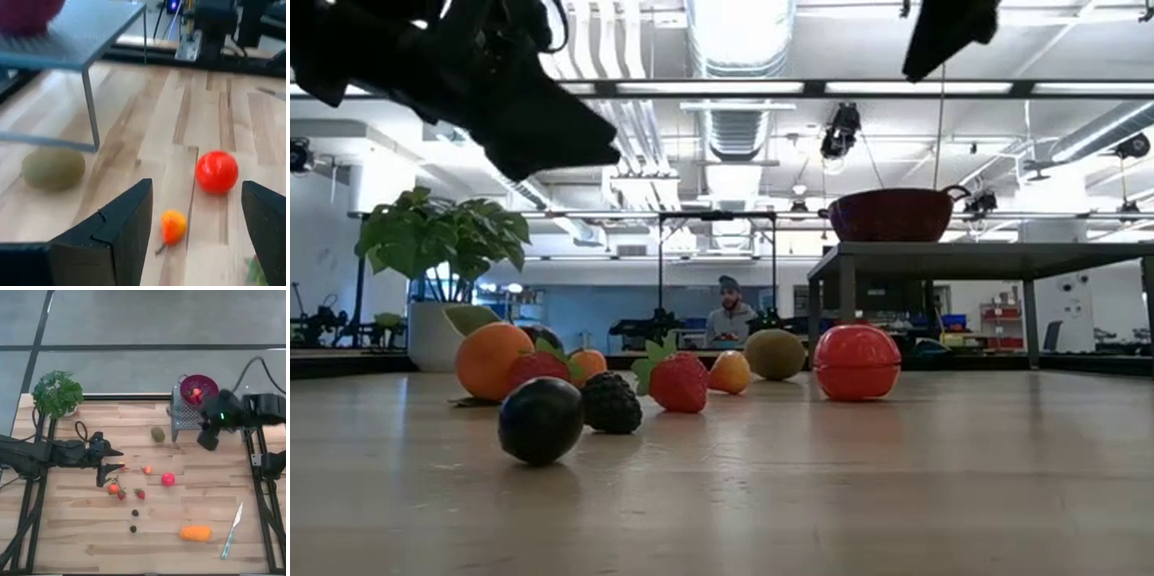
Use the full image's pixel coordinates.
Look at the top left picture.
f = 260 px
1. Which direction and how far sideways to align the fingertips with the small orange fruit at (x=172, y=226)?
1.3 cm to the left.
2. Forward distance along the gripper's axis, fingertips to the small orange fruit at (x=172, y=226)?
The small orange fruit at (x=172, y=226) is 12.4 cm ahead.
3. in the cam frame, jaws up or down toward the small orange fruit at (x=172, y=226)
It has to go down to point at the small orange fruit at (x=172, y=226).
